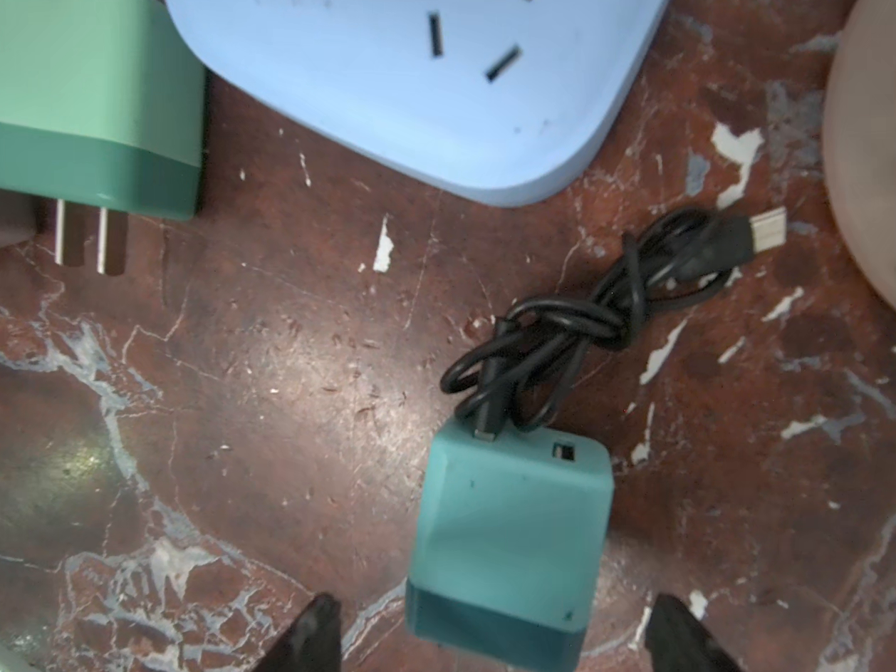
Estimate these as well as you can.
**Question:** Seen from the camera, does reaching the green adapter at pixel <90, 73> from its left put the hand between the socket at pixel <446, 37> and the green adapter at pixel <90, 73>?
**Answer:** no

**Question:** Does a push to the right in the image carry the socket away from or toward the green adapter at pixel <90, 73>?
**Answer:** away from

